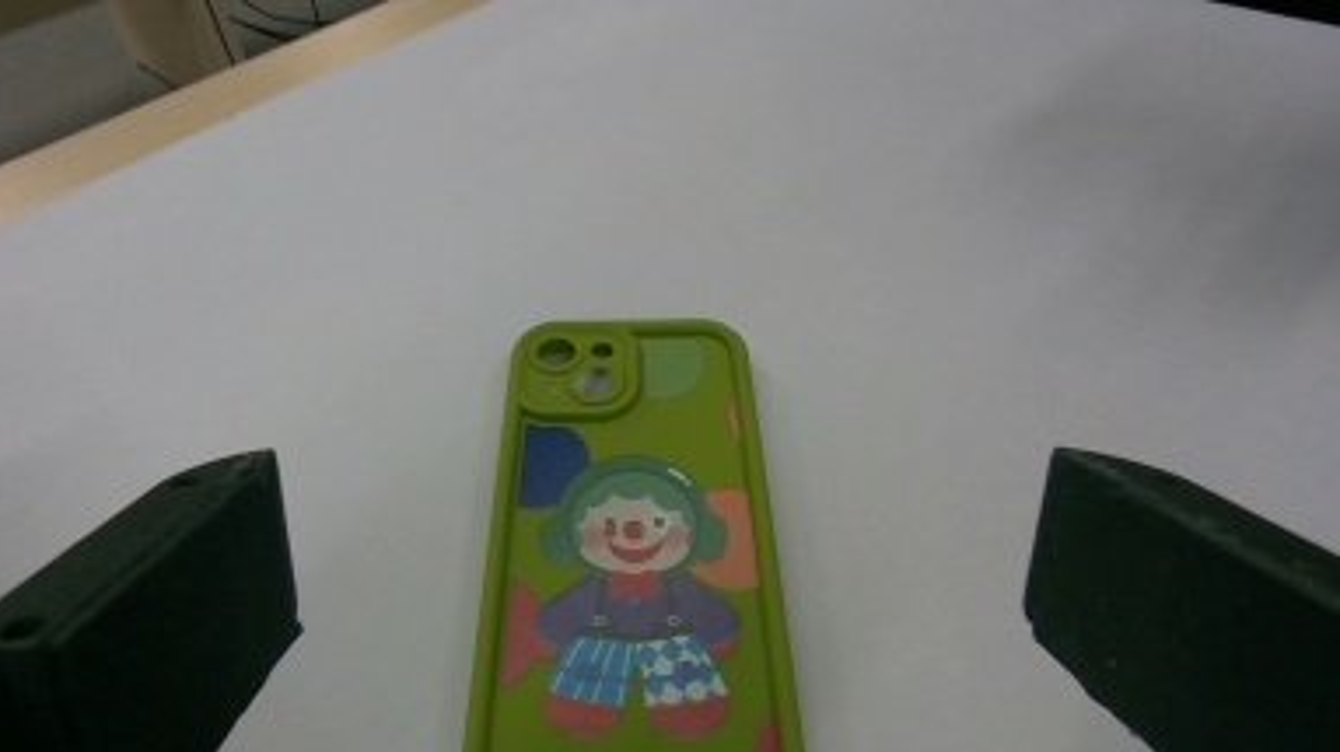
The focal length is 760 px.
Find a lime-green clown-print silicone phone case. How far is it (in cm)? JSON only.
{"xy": [631, 729], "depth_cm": 17.2}
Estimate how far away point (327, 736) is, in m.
0.185
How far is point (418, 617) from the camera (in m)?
0.205
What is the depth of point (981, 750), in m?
0.178
